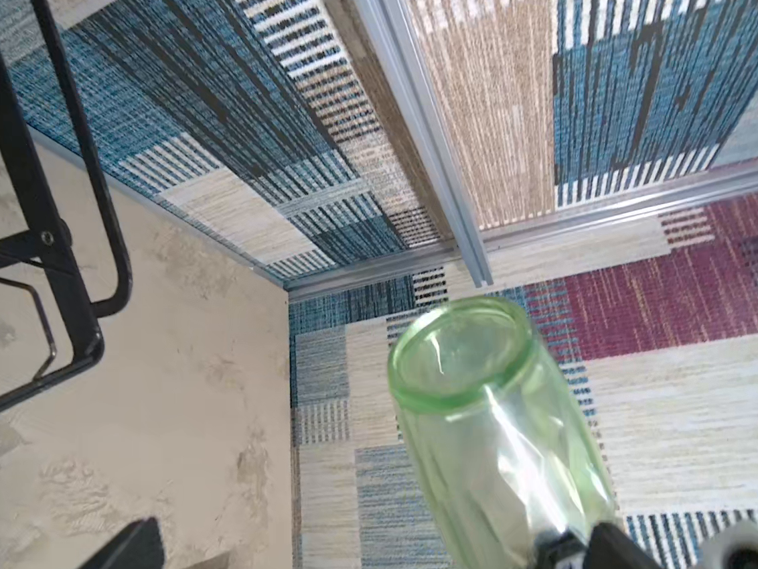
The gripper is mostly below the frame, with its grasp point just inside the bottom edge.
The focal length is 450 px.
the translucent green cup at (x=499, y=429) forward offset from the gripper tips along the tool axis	0.07 meters
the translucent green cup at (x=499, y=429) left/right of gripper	right
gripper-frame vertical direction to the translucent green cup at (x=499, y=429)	down
